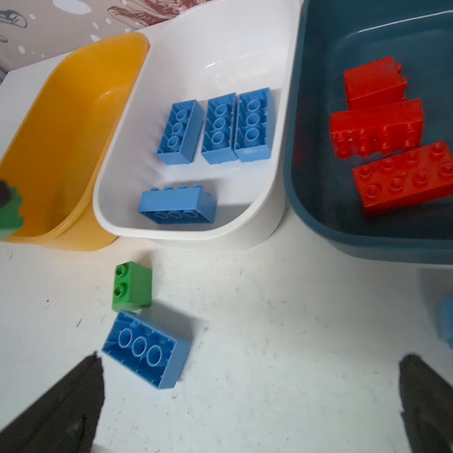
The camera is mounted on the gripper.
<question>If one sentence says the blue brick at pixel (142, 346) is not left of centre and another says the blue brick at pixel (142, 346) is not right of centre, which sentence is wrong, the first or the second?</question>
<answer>The first.</answer>
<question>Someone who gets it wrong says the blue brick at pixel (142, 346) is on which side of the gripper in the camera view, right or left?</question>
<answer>Right.</answer>
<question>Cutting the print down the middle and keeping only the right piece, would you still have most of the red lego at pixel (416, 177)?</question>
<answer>Yes.</answer>
